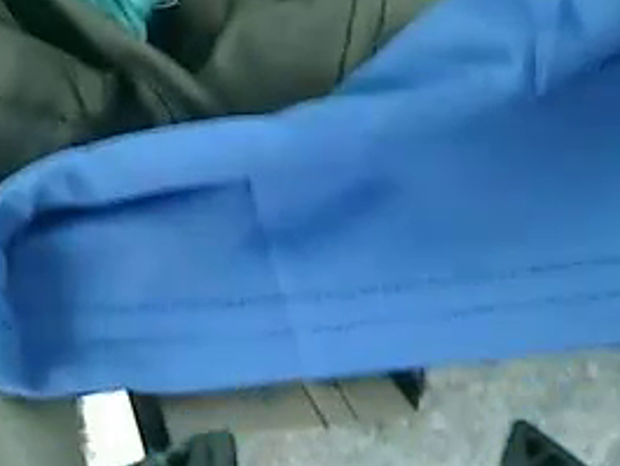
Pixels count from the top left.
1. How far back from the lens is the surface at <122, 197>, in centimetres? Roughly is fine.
It's about 20 cm away.
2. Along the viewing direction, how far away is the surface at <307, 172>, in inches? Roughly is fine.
The surface at <307, 172> sits about 8 in away.
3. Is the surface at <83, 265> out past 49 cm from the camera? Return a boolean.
False
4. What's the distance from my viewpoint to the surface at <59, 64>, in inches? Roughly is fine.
That's 8 in.
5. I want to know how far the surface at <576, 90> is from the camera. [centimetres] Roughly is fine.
It's 21 cm away.
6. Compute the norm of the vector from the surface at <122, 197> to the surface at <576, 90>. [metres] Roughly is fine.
Just about 0.09 m.
